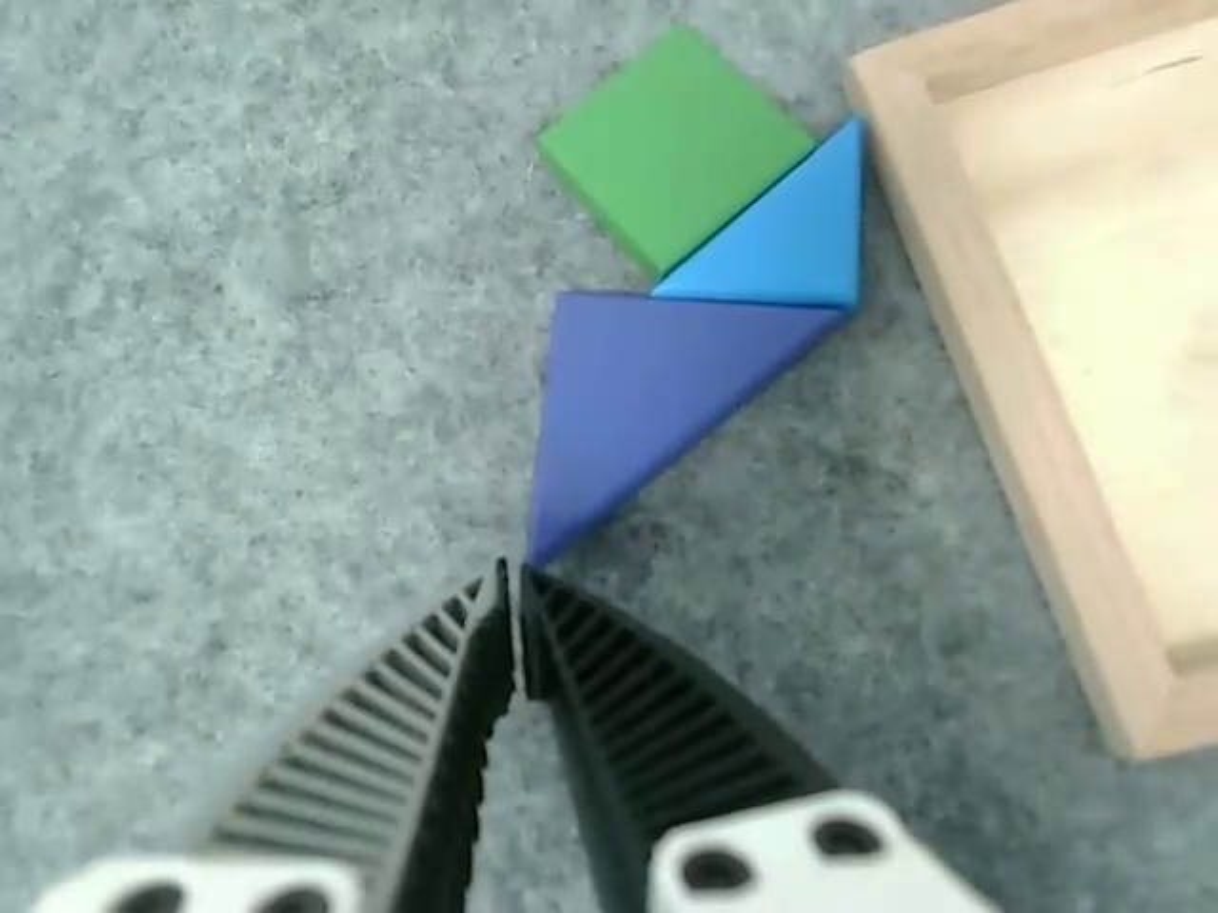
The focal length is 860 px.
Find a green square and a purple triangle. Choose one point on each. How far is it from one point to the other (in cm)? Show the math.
Green square: at (678, 141), depth: about 14.9 cm
Purple triangle: at (649, 371), depth: about 14.0 cm
Difference in the image plane: about 4.1 cm
Depth difference = 14.9 - 14.0 = 0.9 cm
Distance = sqrt(difference in the image plane^2 + depth difference^2) = sqrt(4.1^2 + 0.9^2) = 4.2 cm
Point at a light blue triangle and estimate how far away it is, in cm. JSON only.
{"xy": [792, 248], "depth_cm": 14.2}
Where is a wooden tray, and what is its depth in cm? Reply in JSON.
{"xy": [1047, 128], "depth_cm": 14.8}
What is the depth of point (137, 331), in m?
0.164
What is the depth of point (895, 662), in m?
0.134
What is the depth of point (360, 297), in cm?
16.0
